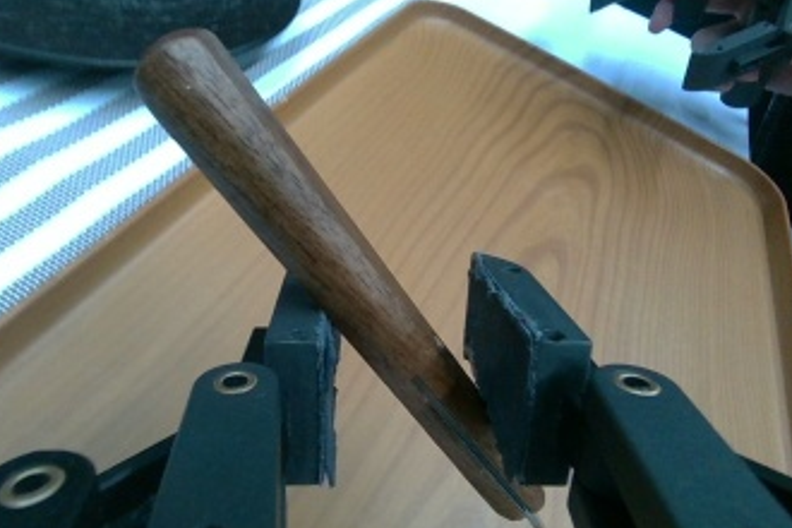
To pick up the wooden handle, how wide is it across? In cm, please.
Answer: 1.2
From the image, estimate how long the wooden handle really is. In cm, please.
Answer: 9.7
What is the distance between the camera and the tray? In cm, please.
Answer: 27.6
